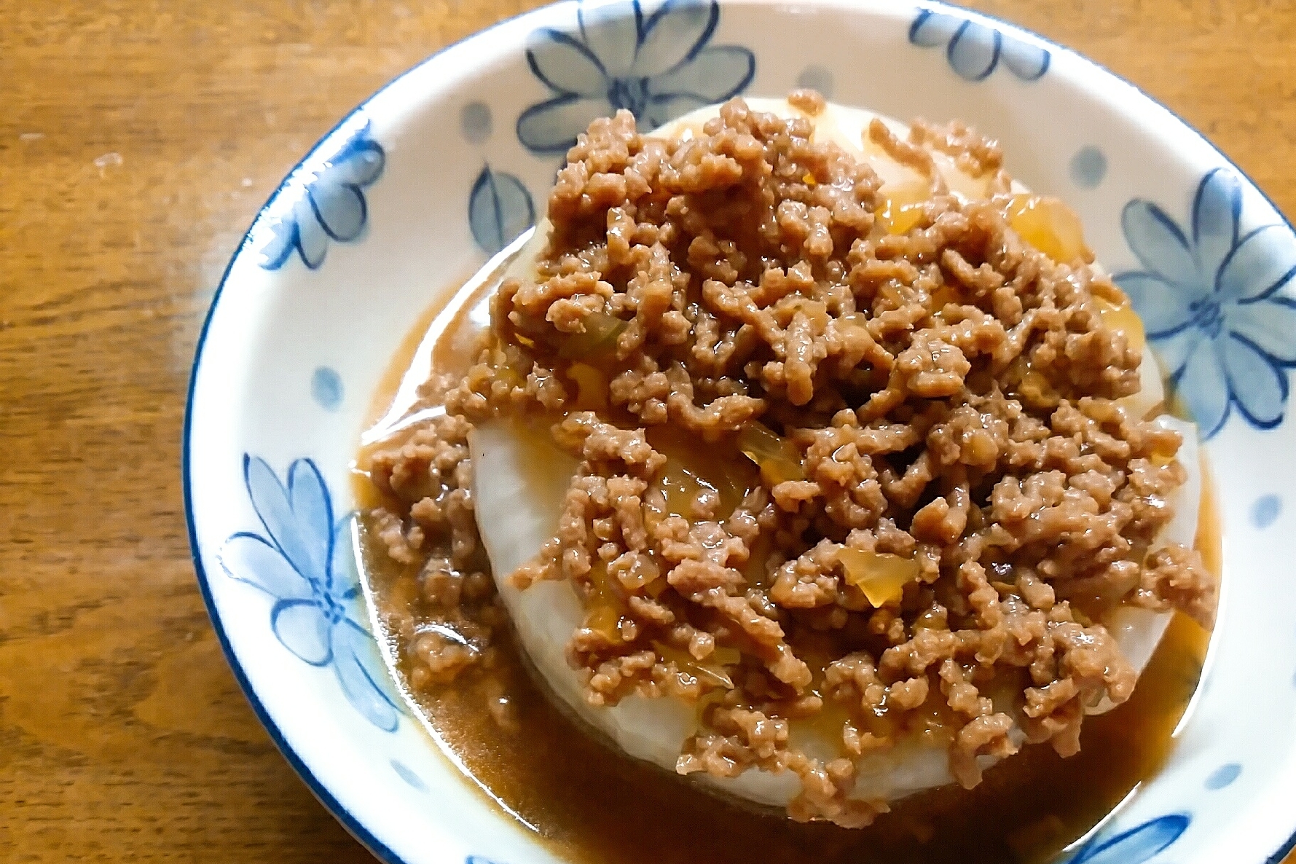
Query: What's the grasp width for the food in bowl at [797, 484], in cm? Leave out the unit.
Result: 11.0
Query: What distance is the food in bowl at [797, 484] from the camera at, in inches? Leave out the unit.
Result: 7.5
